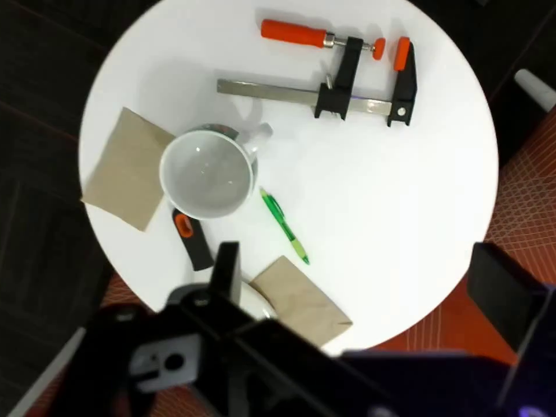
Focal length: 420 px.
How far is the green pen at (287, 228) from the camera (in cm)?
66.5
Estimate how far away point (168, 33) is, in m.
0.539
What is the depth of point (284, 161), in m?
0.602
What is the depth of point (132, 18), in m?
1.186
